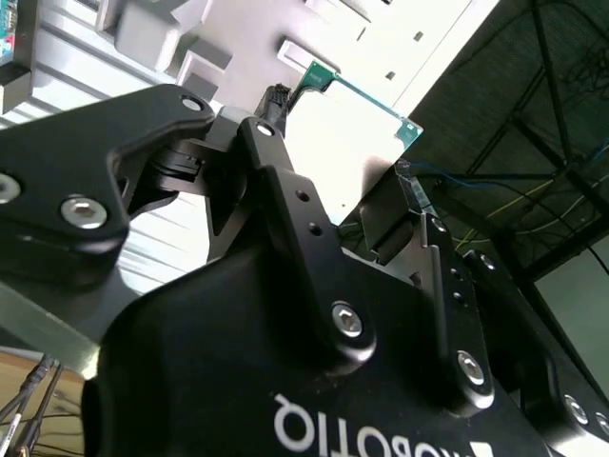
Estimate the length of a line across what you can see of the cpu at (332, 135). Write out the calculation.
Real size ≈ 4.7 cm
Edges: (291, 98), (379, 177)
Size in pixels = sqrt((379 - 291)^2 + (177 - 98)^2) = 118 px
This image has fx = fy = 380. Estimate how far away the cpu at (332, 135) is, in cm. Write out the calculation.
Distance = focal length * real size / size in pixels = 380 * 4.7 / 118 = 15.1 cm
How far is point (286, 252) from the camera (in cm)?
7.8
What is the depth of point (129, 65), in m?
0.343
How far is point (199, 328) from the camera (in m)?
0.063
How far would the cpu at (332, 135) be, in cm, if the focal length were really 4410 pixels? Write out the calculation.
Distance = focal length * real size / size in pixels = 4410 * 4.7 / 118 = 175.7 cm
